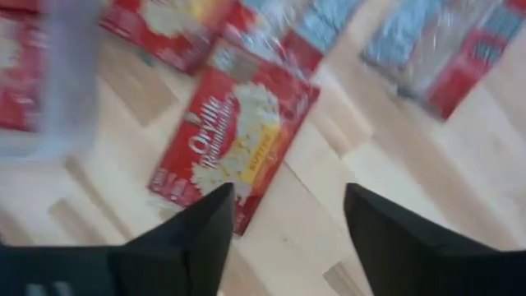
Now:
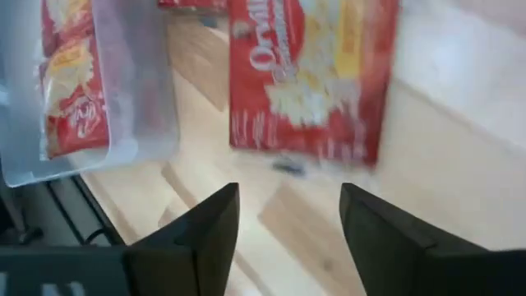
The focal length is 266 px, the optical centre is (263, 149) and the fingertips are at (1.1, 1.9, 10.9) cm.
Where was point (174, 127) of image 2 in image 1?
[93, 126]
